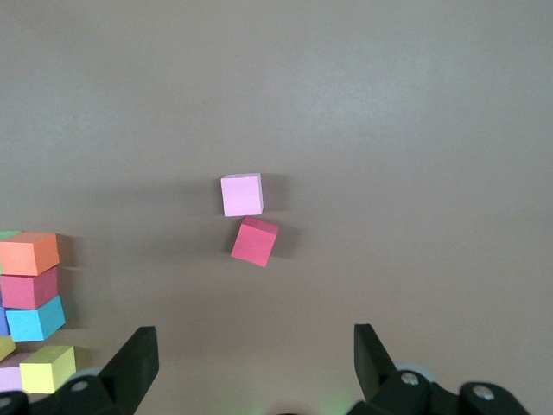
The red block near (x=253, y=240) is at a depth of 0.55 m.
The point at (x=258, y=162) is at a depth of 0.58 m.
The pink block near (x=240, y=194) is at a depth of 0.53 m.
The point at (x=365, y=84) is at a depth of 0.54 m.
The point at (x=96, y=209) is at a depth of 0.61 m.
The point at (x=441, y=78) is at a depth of 0.53 m.
